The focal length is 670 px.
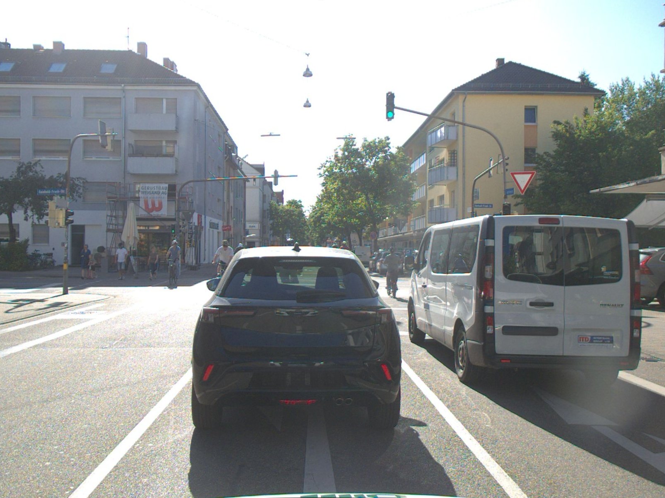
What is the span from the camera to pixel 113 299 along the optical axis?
68.2 feet

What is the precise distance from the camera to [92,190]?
152 ft

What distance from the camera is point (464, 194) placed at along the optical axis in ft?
155

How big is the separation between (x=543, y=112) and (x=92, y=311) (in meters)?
38.5

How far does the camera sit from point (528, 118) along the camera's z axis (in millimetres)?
50385

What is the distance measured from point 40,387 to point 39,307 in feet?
36.6

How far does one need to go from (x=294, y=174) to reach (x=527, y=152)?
65.5 ft

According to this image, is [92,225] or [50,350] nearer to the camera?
[50,350]

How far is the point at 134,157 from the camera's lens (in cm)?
4496

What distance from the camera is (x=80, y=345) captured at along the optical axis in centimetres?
1072

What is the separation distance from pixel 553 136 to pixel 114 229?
2907cm

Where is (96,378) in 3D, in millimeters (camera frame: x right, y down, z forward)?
(-2835, 1479, 7995)

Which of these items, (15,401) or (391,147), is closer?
(15,401)

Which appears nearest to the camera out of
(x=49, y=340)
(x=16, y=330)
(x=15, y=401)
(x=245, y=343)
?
(x=245, y=343)

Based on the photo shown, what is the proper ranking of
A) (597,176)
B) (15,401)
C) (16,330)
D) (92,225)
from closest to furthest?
(15,401) < (16,330) < (597,176) < (92,225)

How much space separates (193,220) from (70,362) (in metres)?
37.8

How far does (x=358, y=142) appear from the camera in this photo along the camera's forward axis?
188 ft

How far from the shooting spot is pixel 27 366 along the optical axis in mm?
8873

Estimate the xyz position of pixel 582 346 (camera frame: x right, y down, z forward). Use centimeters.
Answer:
(271, 101, 735)

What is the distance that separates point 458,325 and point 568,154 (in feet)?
114

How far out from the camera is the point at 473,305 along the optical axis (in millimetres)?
7815

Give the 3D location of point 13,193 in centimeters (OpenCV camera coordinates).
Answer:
(-1790, -298, 3733)

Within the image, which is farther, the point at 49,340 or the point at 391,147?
the point at 391,147
